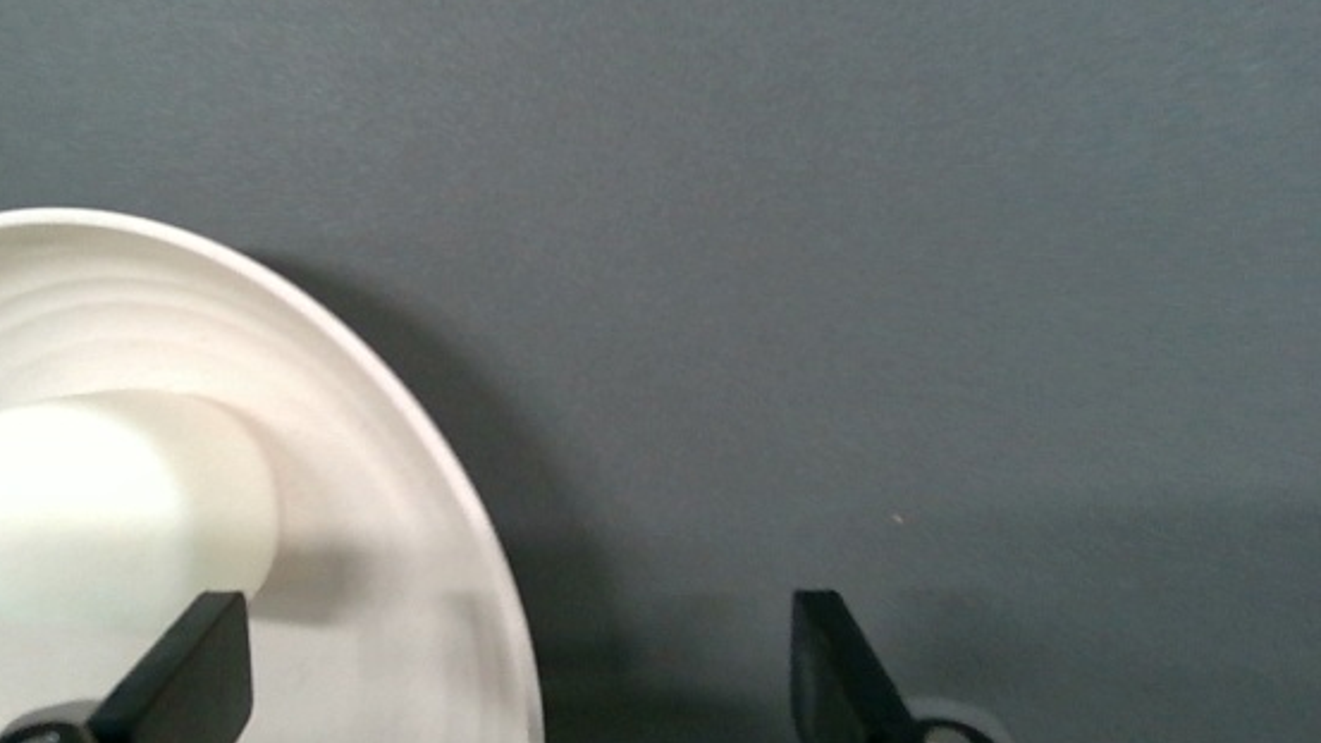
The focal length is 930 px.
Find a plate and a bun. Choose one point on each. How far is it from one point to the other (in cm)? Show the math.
Plate: pixel (390, 438), depth ≈ 17.5 cm
Bun: pixel (80, 505), depth ≈ 15.9 cm
Gap in the image plane ≈ 5.2 cm
Depth gap = 17.5 − 15.9 = 1.6 cm
Total distance = √(gap in the image plane² + depth gap²) = √(5.2² + 1.6²) = 5.4 cm
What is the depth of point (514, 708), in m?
0.167
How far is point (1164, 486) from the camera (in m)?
0.164
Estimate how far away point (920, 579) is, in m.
0.172
